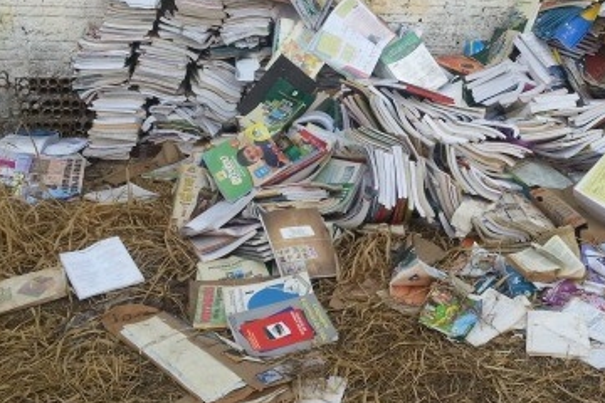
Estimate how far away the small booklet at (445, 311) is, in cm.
292.6
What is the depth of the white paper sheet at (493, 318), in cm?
293.0
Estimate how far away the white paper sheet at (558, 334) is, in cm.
284.0
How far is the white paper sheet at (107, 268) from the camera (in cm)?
306.2
